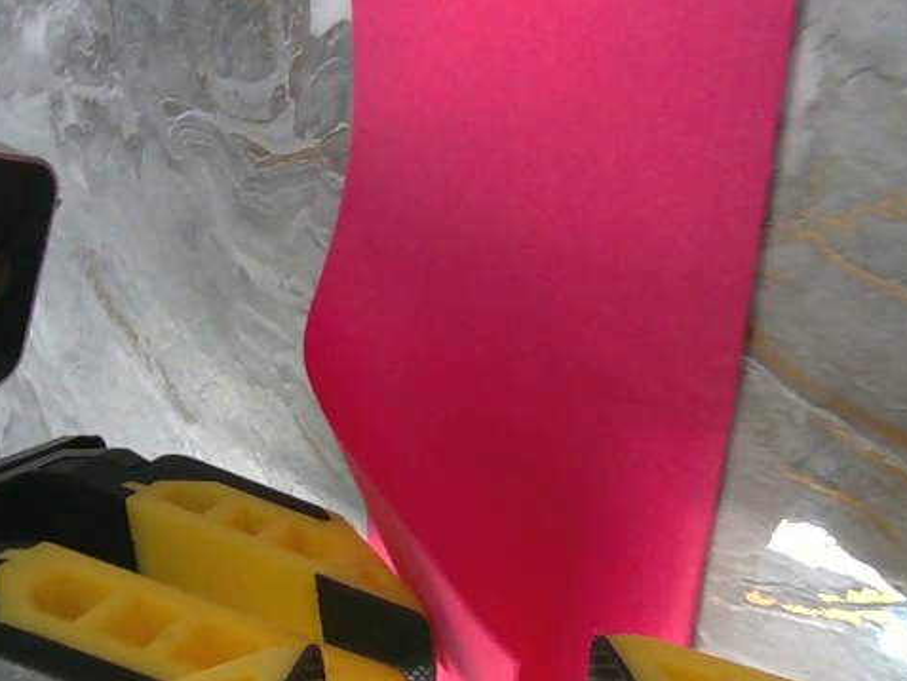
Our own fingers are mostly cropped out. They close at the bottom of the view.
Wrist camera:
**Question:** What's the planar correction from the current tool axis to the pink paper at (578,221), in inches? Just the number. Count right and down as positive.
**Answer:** [1, -2]

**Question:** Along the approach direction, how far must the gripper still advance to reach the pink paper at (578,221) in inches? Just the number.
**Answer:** 2

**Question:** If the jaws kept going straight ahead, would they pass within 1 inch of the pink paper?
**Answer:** No

